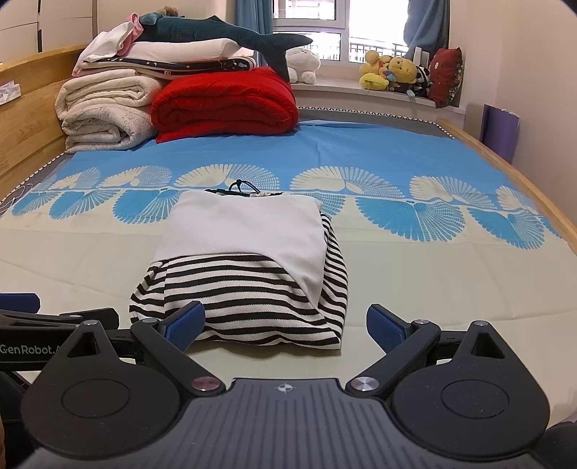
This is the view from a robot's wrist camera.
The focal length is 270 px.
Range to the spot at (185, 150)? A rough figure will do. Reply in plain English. The depth of the spot at (185, 150) is 86 cm.
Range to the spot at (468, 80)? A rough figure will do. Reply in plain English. The depth of the spot at (468, 80) is 108 cm.
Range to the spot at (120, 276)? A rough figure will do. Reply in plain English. The depth of the spot at (120, 276) is 39 cm.
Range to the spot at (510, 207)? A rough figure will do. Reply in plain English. The depth of the spot at (510, 207) is 57 cm.
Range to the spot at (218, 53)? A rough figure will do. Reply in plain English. The depth of the spot at (218, 53) is 84 cm.
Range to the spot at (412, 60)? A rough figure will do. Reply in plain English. The depth of the spot at (412, 60) is 142 cm.
